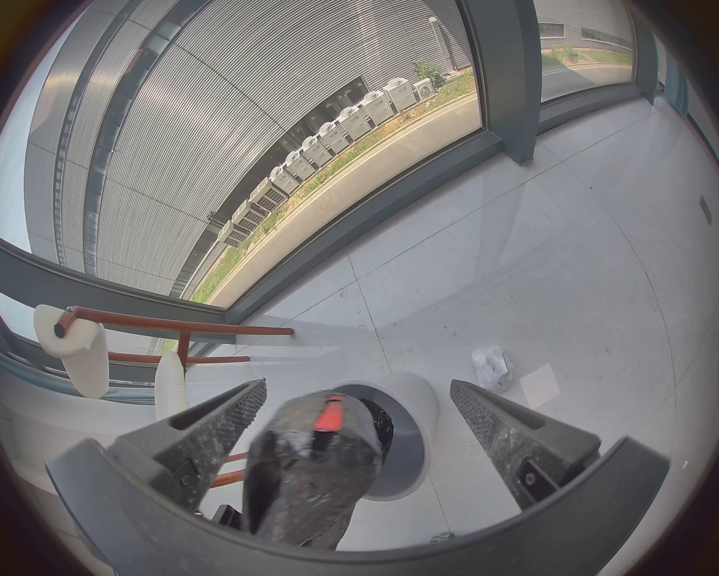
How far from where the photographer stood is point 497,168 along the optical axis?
1.524 ft

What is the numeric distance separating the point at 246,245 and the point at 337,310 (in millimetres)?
399

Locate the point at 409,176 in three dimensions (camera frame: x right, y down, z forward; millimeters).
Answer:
(160, -352, 548)

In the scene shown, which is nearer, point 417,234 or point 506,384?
point 506,384

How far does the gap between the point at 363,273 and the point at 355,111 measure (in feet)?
1.500

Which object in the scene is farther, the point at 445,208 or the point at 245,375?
the point at 245,375

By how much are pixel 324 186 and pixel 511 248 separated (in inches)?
21.66

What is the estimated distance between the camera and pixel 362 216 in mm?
604

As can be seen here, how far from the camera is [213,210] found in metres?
0.474

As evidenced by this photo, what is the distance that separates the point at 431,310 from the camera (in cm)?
49.5

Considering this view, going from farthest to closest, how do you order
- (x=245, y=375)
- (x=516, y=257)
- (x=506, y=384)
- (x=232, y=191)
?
(x=245, y=375) > (x=232, y=191) > (x=516, y=257) > (x=506, y=384)

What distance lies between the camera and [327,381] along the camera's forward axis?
603mm

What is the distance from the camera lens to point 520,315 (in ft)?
1.258

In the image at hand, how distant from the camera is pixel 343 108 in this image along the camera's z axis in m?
0.361

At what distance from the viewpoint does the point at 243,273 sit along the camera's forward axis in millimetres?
743

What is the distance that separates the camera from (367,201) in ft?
1.989

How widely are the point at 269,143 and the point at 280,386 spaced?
2.693 ft

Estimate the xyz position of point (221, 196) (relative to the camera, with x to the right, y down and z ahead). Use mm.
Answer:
(-392, -262, 452)

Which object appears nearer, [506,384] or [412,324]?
[506,384]

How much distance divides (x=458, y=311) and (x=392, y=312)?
18.1cm

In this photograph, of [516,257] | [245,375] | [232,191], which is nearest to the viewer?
[516,257]

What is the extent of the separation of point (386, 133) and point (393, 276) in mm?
405

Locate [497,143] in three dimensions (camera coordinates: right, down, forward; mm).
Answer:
(425, -446, 430)
